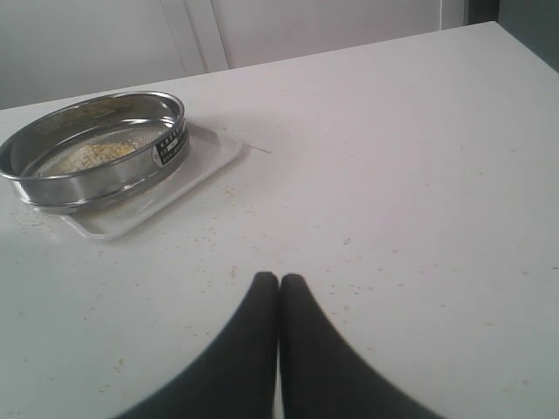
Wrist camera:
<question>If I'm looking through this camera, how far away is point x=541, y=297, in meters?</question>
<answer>Roughly 0.284 m.</answer>
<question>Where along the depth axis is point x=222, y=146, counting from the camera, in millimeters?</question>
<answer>Roughly 509 mm.</answer>
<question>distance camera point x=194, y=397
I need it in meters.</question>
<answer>Roughly 0.062 m.</answer>
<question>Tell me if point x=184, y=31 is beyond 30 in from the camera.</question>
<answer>Yes.</answer>
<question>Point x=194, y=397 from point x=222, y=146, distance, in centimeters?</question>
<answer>Roughly 45.8 cm.</answer>
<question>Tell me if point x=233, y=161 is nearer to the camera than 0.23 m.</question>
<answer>No.</answer>
